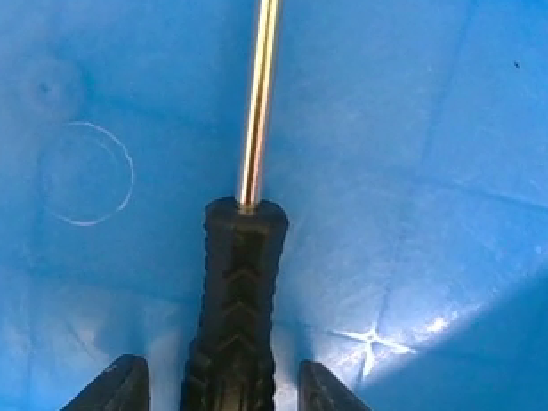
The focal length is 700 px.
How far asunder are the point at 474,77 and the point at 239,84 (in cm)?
4.3

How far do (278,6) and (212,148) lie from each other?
0.092ft

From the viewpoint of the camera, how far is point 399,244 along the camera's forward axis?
145 millimetres

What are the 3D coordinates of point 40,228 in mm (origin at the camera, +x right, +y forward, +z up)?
(-46, 134, -5)

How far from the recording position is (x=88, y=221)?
13.5 centimetres

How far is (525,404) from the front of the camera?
164 millimetres

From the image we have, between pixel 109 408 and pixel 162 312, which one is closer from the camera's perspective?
pixel 109 408

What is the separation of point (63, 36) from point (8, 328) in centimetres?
6.1

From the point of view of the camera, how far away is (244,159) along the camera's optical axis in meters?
0.129

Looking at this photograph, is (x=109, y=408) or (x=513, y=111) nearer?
(x=109, y=408)

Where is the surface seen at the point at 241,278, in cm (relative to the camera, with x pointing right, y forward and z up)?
(-0.6, 12.8, -1.4)

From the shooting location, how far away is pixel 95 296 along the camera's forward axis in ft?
0.462

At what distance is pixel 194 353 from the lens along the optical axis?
0.134 metres

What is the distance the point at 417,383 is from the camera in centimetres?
15.7

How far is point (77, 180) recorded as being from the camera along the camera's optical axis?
132 mm

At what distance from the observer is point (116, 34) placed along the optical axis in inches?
4.87

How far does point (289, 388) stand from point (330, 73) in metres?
0.069

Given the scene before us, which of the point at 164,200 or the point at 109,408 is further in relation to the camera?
the point at 164,200

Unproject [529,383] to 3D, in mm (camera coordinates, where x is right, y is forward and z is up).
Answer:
(59, 161, -41)

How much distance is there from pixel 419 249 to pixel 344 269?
0.62 inches
